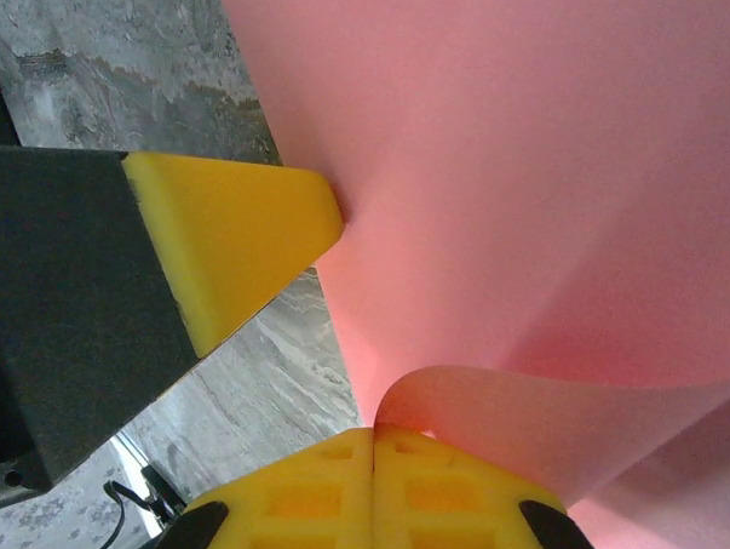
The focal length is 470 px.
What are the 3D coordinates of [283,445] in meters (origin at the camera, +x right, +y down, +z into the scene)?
(-0.031, 0.066, 0.182)

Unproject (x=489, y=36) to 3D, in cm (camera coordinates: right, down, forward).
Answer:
(1.8, -3.3, 6.6)

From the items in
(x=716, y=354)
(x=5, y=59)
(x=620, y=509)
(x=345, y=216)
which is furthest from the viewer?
(x=5, y=59)

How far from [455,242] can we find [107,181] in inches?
2.29

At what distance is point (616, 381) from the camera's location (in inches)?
2.84

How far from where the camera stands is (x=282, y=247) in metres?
0.089

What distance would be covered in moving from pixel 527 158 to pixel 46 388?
0.079 meters

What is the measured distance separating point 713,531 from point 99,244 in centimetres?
10.3

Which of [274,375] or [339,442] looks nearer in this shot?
[339,442]

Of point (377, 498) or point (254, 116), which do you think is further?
point (254, 116)

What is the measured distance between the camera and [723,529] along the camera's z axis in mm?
69

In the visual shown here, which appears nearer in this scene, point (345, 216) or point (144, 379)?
point (144, 379)

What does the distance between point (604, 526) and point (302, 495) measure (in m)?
0.056

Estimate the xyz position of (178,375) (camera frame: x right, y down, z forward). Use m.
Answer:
(-0.031, 0.016, 0.078)

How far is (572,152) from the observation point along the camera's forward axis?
64mm

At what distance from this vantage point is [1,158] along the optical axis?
0.072 meters

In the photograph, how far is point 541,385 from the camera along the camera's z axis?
70 mm

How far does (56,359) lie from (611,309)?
0.272 ft

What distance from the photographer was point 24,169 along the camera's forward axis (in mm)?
72

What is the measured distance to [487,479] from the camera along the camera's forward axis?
0.069 m

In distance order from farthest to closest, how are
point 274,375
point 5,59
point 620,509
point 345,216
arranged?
1. point 5,59
2. point 274,375
3. point 345,216
4. point 620,509

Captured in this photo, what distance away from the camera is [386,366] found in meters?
0.113

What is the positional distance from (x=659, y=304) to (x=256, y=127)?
9.3 cm
